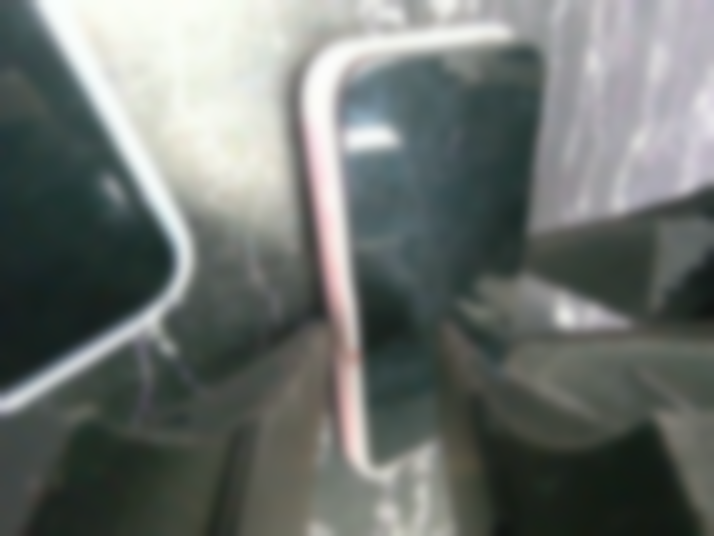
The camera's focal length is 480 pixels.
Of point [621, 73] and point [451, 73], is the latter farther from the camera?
No.
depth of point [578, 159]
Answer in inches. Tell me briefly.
Around 9 inches.
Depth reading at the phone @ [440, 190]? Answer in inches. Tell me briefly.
Somewhere near 5 inches.
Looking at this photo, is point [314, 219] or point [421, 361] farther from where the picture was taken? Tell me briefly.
That would be point [421, 361].
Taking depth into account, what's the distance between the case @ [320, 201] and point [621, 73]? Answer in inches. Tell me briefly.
It comes to 7 inches.
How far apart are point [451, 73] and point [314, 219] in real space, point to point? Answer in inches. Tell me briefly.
Roughly 2 inches in a straight line.
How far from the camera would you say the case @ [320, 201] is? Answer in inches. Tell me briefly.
5 inches from the camera.
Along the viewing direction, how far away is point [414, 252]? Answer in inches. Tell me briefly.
The camera is 6 inches from point [414, 252].
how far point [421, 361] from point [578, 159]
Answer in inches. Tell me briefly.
I'd say 5 inches.
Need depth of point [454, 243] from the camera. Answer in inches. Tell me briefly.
6 inches.
